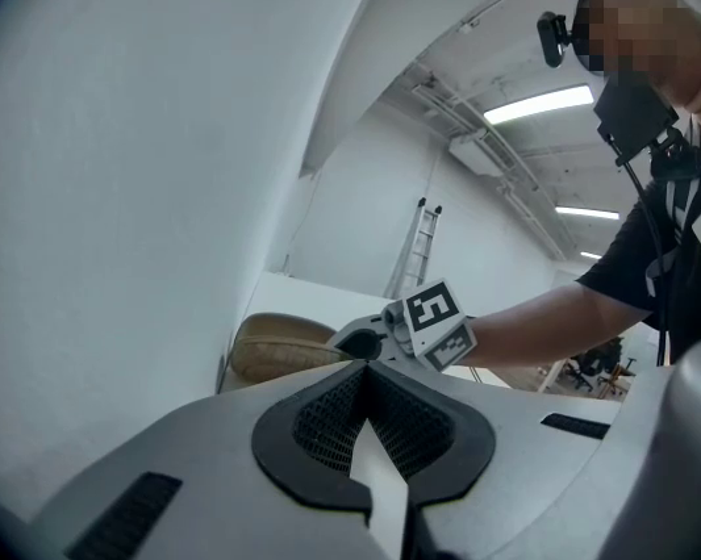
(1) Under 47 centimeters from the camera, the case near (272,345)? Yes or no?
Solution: Yes
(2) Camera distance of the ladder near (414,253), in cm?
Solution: 346.2 centimeters
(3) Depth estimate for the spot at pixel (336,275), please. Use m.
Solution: 3.308 meters
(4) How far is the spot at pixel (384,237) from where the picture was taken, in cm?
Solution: 334.1 centimeters
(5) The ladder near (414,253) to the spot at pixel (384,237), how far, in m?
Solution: 0.643 meters
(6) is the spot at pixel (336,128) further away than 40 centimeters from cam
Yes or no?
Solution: Yes
